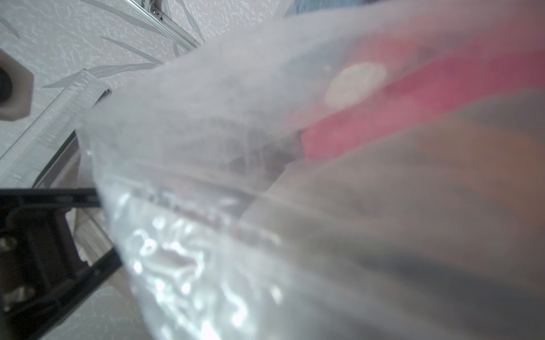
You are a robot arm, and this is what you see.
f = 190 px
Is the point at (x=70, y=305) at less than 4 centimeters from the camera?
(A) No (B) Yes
(A) No

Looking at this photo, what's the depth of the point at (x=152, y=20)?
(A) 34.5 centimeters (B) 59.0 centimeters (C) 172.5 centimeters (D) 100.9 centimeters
(B) 59.0 centimeters

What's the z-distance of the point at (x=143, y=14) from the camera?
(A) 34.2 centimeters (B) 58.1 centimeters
(B) 58.1 centimeters

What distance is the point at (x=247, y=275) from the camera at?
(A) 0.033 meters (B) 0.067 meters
(B) 0.067 meters

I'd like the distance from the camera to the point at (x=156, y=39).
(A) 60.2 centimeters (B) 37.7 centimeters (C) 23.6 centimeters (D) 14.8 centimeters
(A) 60.2 centimeters

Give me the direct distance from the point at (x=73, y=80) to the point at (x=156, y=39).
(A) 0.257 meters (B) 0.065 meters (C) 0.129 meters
(A) 0.257 meters

